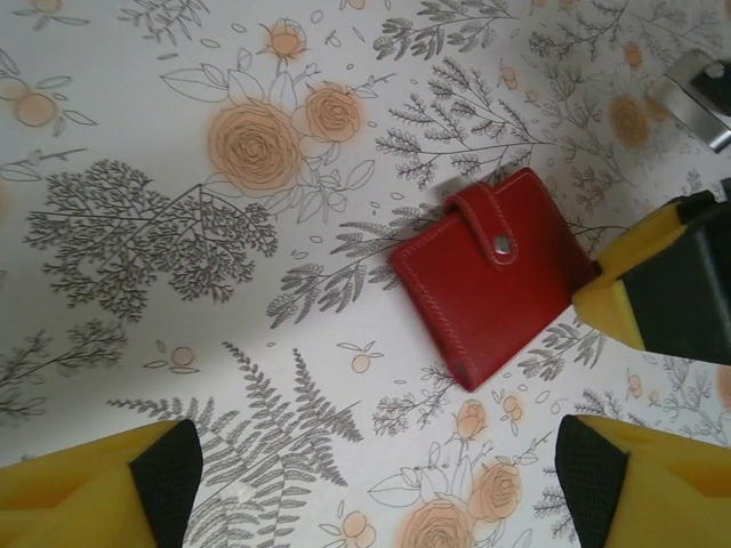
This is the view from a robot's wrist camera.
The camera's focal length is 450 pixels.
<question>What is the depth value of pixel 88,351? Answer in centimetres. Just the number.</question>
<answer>15.5</answer>
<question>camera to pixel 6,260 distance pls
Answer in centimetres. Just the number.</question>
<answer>14.8</answer>
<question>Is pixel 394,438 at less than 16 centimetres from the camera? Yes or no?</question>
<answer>no</answer>
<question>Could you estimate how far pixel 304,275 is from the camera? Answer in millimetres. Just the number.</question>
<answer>192</answer>
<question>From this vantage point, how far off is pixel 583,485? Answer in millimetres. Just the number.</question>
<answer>83</answer>
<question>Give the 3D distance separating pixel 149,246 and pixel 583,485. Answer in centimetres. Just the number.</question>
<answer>15.8</answer>
